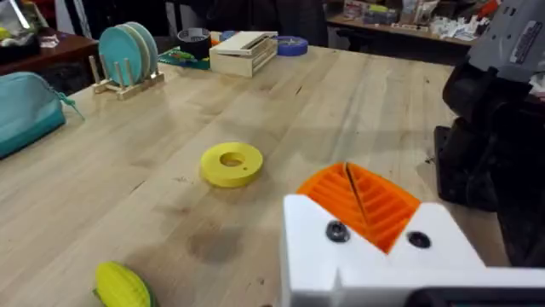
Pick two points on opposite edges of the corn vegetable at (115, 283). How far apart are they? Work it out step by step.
Actual size ≈ 5.0 cm
Opposite edges: (95, 283), (147, 283)
Size in pixels = 147 − 95 = 52 px
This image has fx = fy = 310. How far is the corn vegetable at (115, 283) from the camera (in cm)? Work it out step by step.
Depth = focal length × actual size ÷ size in pixels = 310 × 5.0 ÷ 52 = 29.8 cm
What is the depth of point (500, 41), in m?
0.345
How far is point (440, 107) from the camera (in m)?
0.642
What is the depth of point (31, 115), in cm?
49.5
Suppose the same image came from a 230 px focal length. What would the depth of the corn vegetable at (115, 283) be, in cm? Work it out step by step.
Depth = focal length × actual size ÷ size in pixels = 230 × 5.0 ÷ 52 = 22.1 cm
